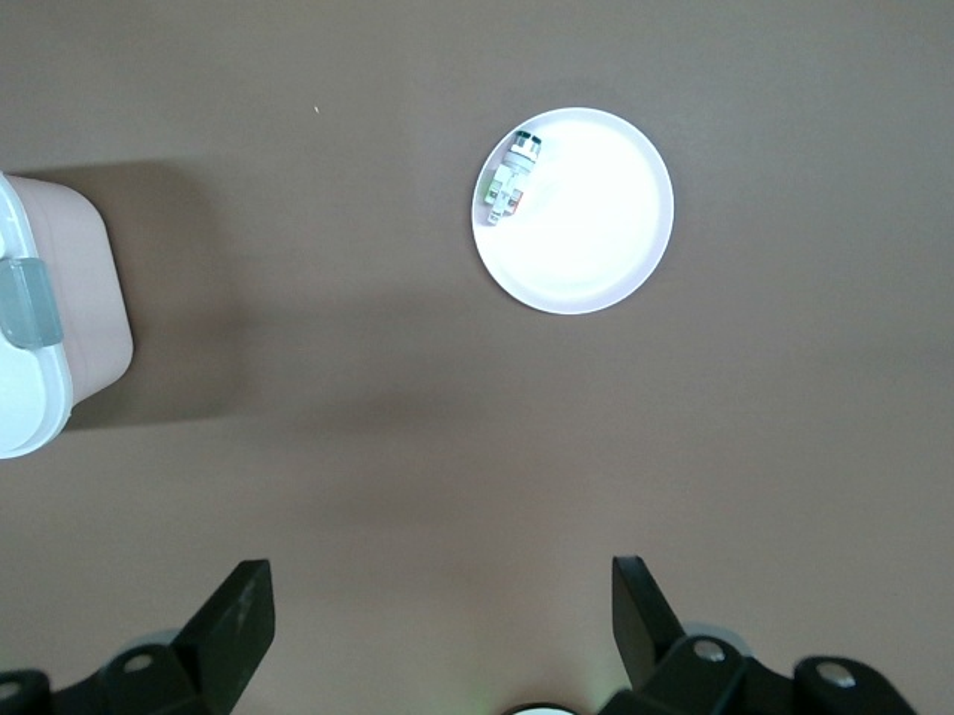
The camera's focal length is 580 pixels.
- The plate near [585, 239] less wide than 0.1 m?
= No
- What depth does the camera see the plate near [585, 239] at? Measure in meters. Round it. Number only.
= 0.55
